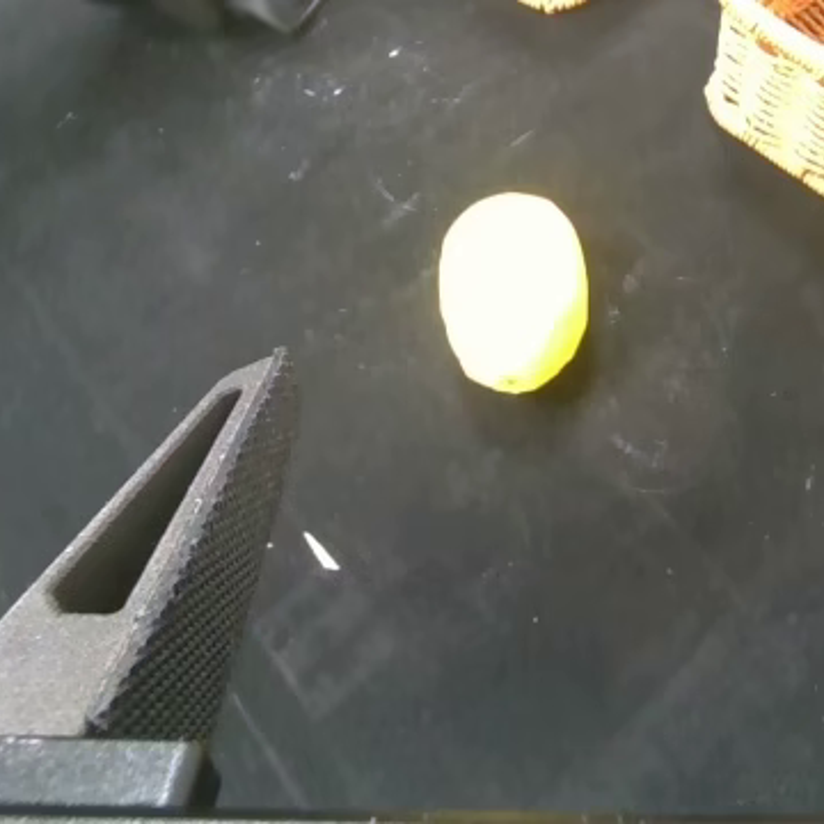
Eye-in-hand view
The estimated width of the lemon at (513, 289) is 6.1 centimetres.
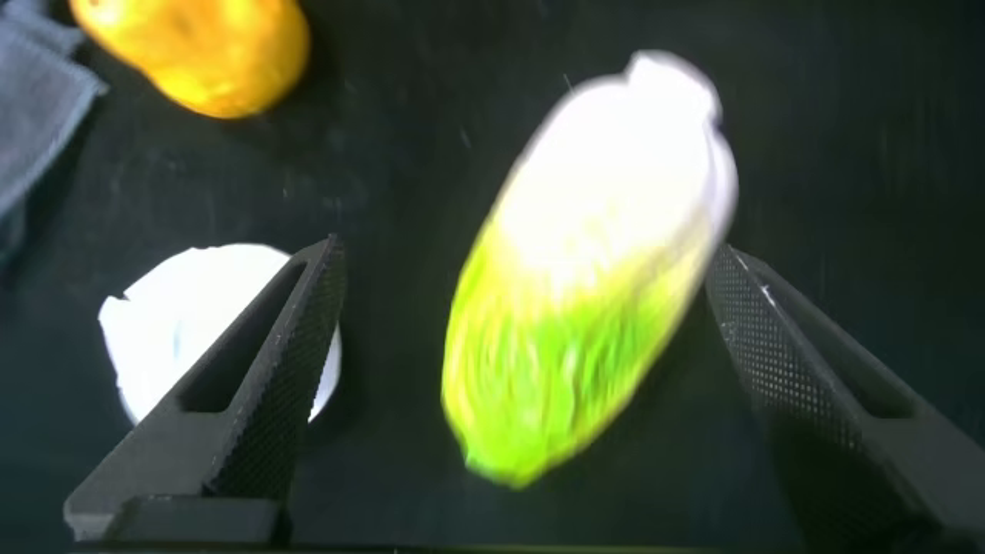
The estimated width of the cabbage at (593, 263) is 8.6 centimetres.
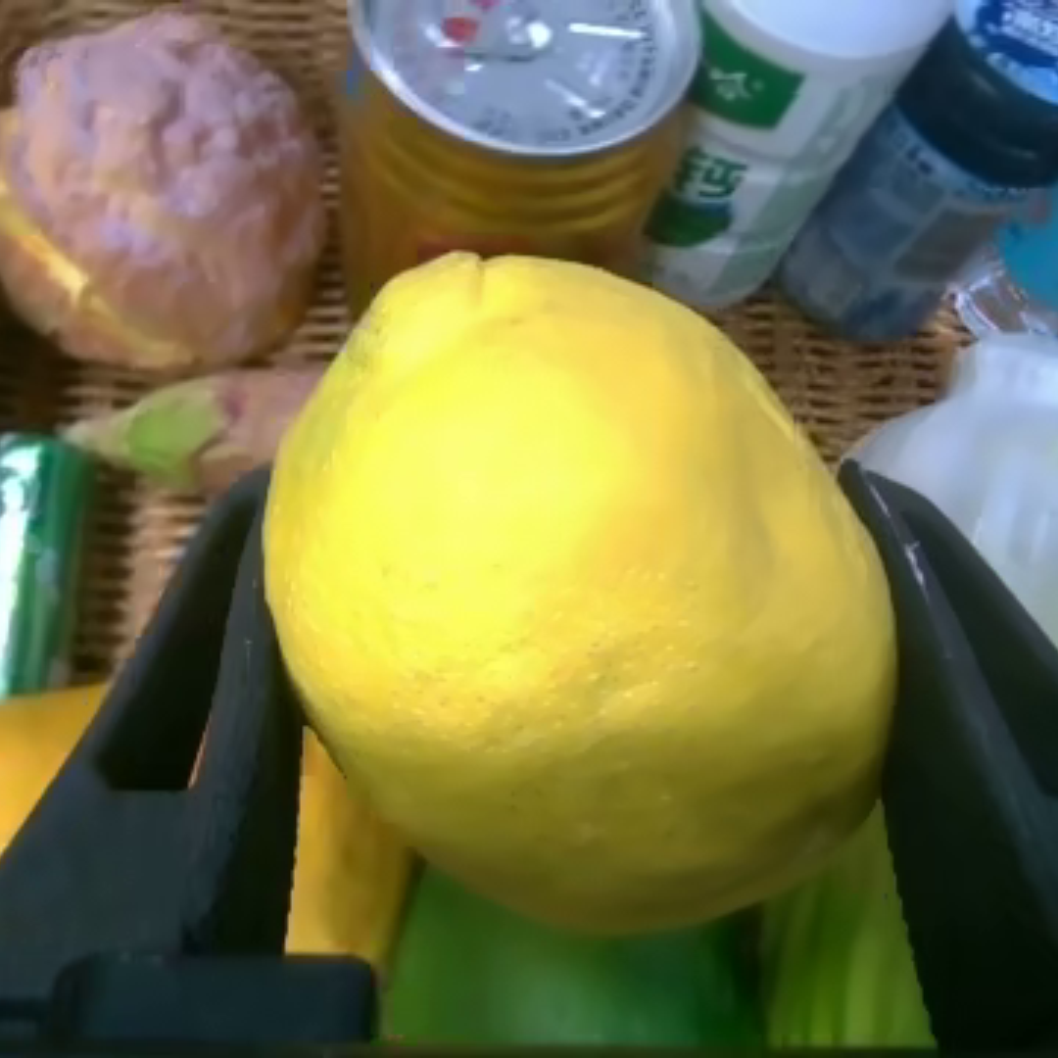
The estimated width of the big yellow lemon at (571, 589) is 7.6 centimetres.
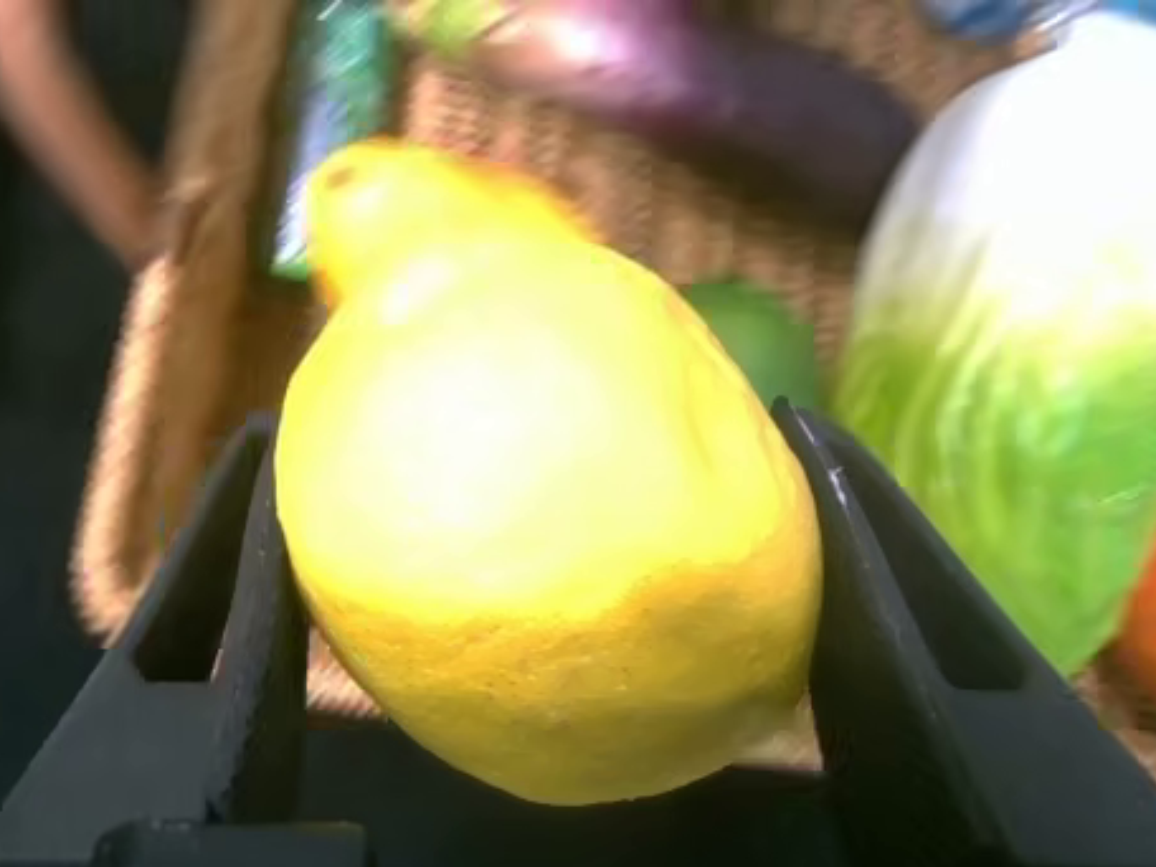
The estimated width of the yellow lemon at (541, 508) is 6.7 centimetres.
